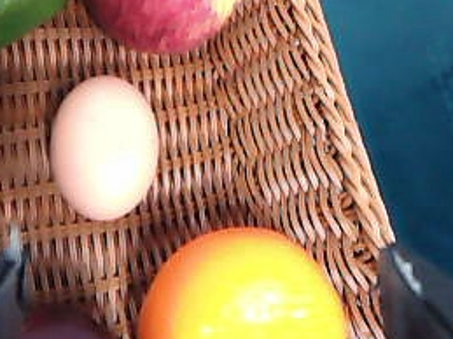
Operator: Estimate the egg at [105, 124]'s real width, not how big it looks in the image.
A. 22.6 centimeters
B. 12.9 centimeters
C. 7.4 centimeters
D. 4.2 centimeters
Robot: D
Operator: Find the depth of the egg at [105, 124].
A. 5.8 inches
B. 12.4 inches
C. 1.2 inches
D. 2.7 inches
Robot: B
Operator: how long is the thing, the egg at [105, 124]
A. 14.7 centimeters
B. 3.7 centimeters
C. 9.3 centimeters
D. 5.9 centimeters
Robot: D
